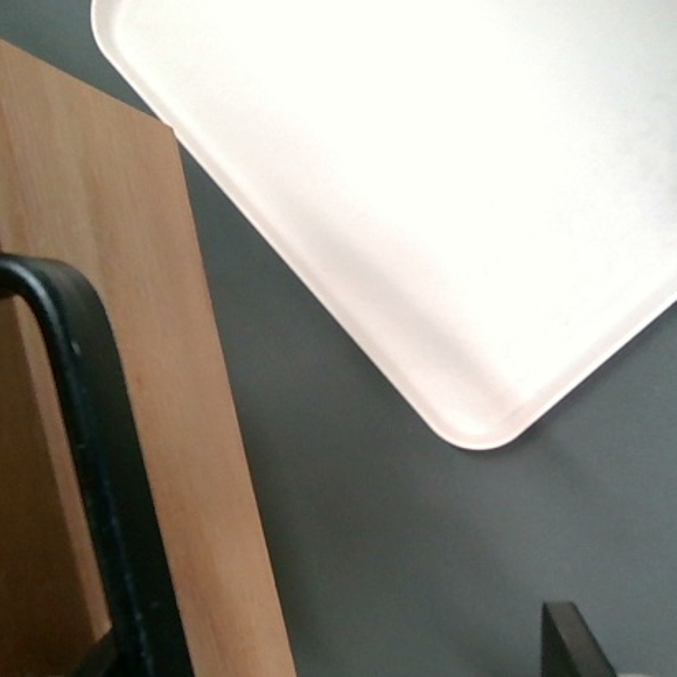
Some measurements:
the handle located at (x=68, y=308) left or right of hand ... left
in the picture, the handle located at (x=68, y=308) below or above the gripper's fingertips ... above
